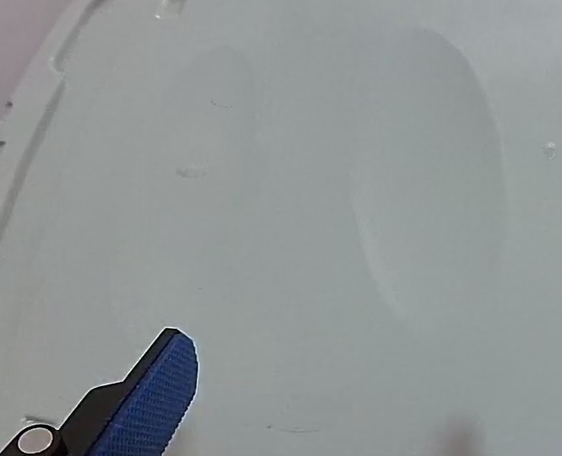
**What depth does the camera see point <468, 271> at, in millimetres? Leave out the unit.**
193

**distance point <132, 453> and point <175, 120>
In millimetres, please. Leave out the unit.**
214

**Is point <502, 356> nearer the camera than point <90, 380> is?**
Yes

